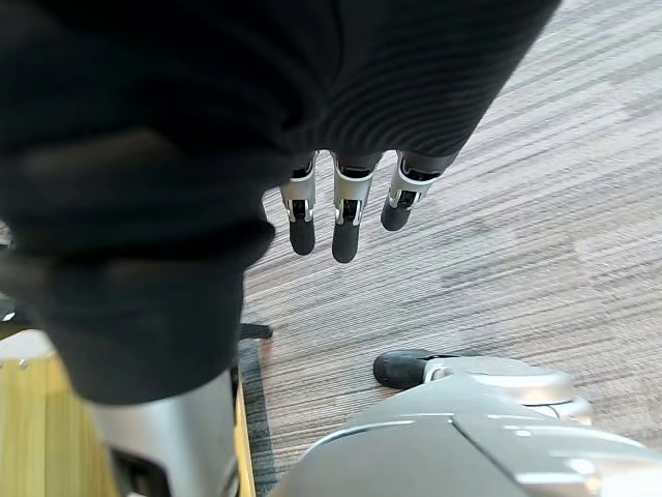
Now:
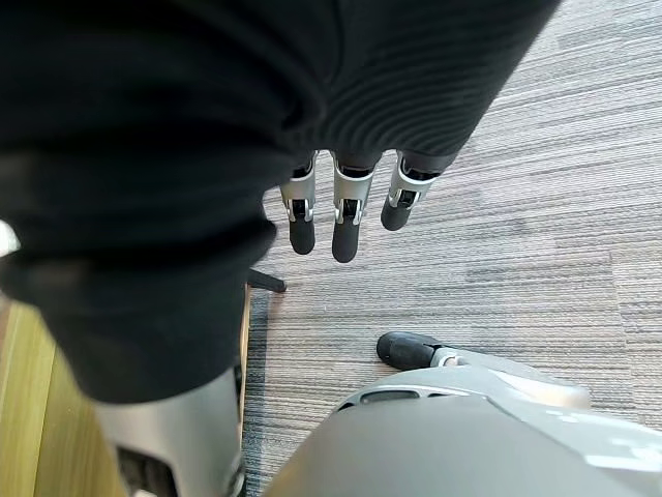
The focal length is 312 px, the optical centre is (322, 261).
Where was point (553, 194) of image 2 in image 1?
[503, 189]
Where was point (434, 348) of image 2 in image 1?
[427, 360]
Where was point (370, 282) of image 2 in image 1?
[353, 307]
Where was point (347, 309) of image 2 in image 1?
[336, 339]
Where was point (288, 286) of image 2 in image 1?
[274, 330]
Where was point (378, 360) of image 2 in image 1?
[377, 385]
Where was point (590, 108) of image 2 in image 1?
[514, 105]
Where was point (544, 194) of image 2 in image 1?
[494, 191]
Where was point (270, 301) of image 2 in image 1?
[259, 349]
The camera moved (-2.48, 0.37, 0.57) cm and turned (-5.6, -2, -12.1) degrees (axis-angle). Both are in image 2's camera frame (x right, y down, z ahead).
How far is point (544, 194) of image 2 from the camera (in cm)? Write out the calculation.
Match in image 1: (494, 191)
Lens distortion: small
With the camera's turn undone = (494, 191) rotated by (5.6, 2, 12.1) degrees = (527, 197)
Disparity in x = 527 - 544 = -17 px
Pixels from centre = 527 - 322 = 205 px
Depth = (focal length · move right - pixels from centre · move ahead) / disparity = (312 · (-2.48) - 205 · 0.57) / (-17) = (-773.76 - 116.85) / (-17) = -890.61 / (-17) = 52.4 cm
